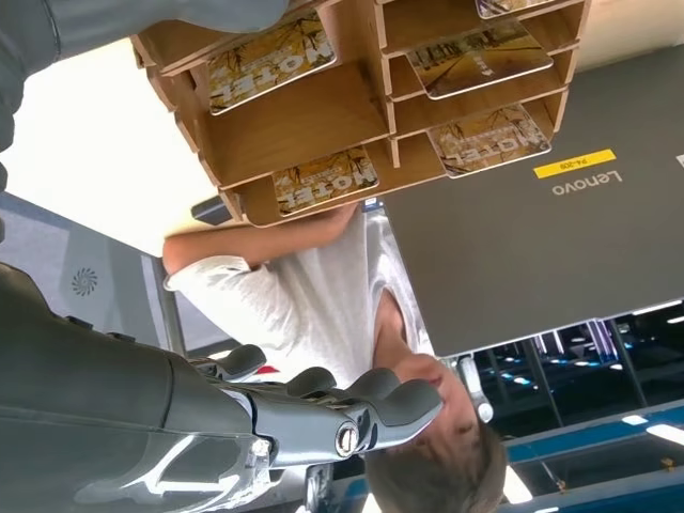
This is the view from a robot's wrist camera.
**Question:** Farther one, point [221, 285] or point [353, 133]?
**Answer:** point [221, 285]

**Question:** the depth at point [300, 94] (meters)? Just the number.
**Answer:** 0.250

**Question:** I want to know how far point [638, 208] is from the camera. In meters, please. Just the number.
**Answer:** 0.392

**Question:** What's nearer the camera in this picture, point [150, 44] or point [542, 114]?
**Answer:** point [150, 44]

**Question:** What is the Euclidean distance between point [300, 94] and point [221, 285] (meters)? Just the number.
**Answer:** 0.404

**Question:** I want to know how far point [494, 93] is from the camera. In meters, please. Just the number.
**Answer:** 0.236

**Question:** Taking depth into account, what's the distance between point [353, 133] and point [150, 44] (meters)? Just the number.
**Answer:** 0.103

